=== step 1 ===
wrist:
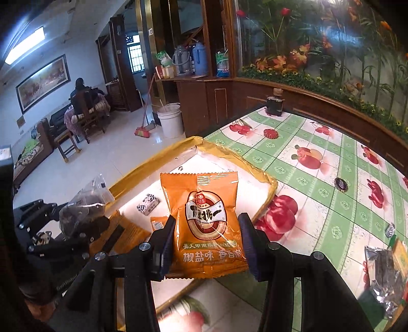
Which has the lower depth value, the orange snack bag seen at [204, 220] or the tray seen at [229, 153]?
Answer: orange snack bag
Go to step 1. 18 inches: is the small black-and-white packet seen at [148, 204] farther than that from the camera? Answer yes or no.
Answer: No.
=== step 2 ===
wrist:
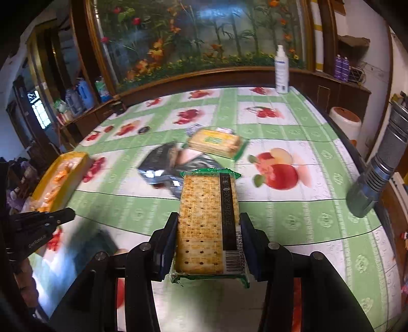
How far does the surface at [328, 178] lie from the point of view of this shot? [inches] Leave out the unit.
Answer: 7.3
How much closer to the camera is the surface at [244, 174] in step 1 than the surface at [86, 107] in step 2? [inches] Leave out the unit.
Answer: 37.9
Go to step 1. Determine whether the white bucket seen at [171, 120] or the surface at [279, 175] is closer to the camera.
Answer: surface at [279, 175]
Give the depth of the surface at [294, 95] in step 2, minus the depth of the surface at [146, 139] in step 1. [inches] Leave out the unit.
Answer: -61.7
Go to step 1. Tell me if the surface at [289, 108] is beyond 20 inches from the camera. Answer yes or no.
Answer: Yes.
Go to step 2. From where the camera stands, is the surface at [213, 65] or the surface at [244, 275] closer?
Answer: surface at [244, 275]
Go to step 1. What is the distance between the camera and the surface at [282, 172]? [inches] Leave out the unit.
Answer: 10.7
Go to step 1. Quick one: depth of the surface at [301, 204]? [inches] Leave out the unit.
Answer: 8.6
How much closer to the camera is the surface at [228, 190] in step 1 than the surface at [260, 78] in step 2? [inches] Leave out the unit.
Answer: 33.8
